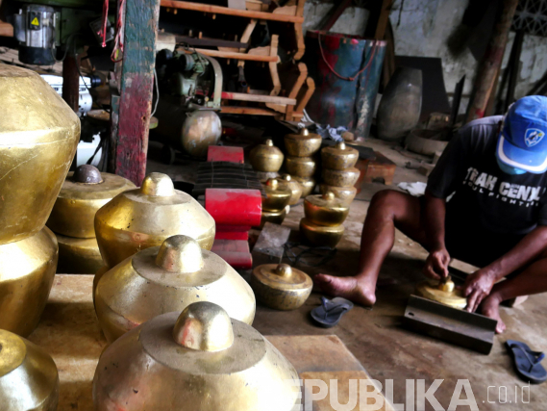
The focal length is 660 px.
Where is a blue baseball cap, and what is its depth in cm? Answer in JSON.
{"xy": [531, 134], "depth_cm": 194.4}
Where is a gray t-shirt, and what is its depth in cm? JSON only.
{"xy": [507, 189], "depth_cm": 205.9}
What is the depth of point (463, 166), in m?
2.15
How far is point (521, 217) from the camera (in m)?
2.08
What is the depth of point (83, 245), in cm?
144.0
